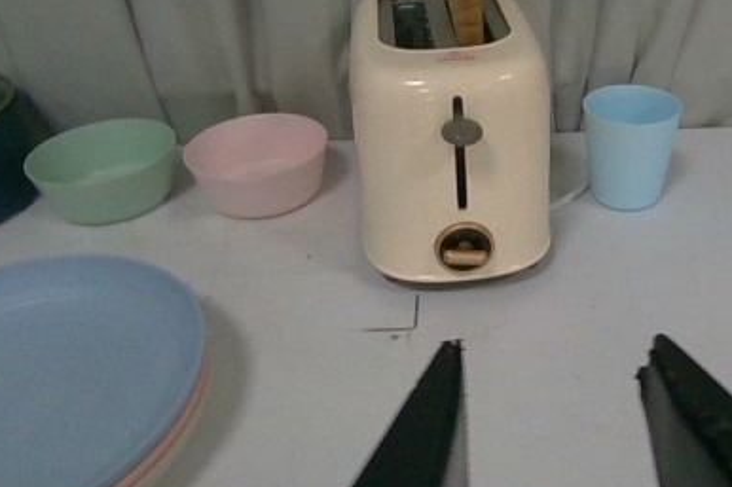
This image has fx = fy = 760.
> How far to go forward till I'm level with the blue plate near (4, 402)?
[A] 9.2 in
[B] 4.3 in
[A]
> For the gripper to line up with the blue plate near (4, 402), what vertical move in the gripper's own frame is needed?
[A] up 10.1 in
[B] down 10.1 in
[B]
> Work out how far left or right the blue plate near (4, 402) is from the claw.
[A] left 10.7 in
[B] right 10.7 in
[A]
